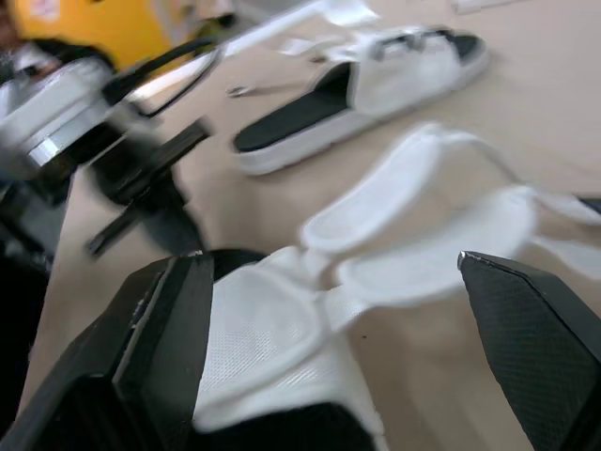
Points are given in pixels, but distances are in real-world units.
Q: What is the direct line distance between the point at (300, 269) and the point at (39, 95)?
A: 15.0 centimeters.
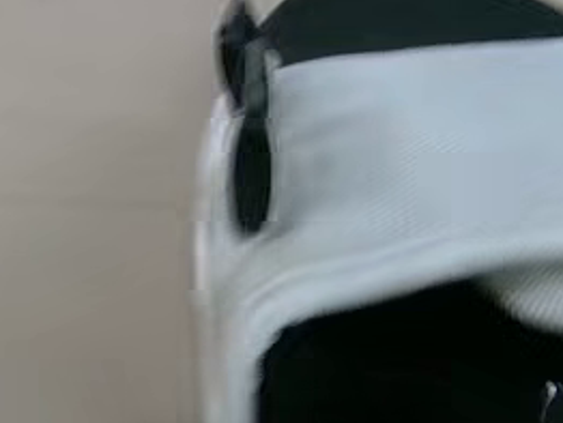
Q: What is the direct line distance between the point at (273, 202) and the point at (289, 312)?
A: 2.3 centimeters.
